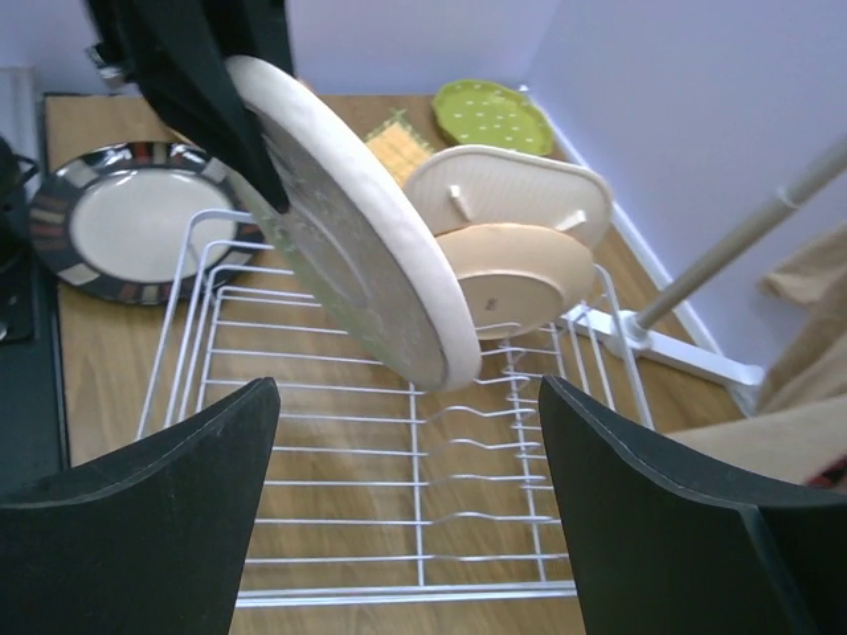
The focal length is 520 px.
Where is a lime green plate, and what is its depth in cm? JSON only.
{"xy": [478, 111], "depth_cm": 83.4}
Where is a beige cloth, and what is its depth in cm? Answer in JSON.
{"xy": [810, 373], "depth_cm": 44.8}
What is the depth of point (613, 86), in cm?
78.1
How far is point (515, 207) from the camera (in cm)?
44.8
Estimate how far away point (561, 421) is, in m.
0.124
